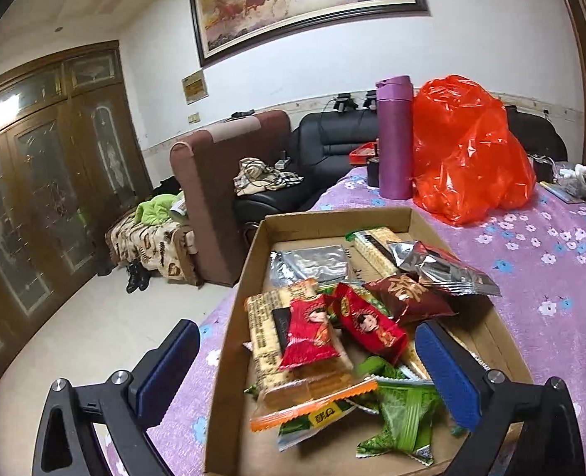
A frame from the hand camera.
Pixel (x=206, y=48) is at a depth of 177 cm.
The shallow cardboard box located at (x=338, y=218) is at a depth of 33 cm.
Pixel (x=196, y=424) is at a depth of 15 cm.
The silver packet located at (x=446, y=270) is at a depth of 17 cm.
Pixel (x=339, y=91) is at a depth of 160 cm.
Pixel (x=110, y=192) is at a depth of 242 cm.
